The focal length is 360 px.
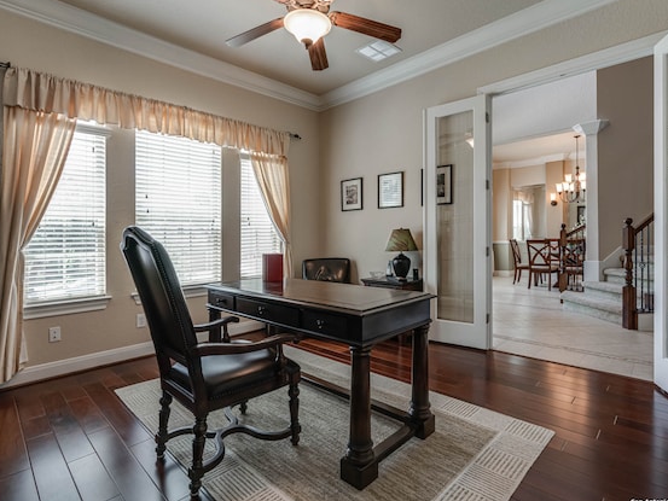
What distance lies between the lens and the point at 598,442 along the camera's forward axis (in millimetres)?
1881

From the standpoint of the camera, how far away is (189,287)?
3.83 meters

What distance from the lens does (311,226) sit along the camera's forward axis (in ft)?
16.4

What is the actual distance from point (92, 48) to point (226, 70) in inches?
48.3

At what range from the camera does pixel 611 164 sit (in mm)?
5604

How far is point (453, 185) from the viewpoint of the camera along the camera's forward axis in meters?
3.70

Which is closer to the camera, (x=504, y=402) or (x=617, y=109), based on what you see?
(x=504, y=402)

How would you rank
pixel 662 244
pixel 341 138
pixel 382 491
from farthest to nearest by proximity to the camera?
pixel 341 138 → pixel 662 244 → pixel 382 491

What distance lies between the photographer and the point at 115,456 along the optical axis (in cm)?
192

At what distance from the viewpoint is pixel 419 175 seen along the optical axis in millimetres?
3968

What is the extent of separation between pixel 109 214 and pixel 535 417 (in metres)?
3.67

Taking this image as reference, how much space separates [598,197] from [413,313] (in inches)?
220

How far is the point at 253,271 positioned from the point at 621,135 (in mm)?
5937

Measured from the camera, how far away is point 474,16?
3.10 metres

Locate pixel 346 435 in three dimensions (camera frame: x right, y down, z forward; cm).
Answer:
(7, 104, 205)

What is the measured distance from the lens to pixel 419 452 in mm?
1860

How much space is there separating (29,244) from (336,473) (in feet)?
9.51

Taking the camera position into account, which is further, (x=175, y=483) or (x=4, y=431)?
(x=4, y=431)

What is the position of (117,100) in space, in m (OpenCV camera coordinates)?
(-1.91, -1.33, 3.28)

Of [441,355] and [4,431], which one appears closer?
[4,431]

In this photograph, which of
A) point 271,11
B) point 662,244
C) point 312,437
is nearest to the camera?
point 312,437

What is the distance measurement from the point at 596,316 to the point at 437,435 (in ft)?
13.2

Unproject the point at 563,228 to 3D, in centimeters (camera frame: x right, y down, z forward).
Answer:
(431, -41, 663)
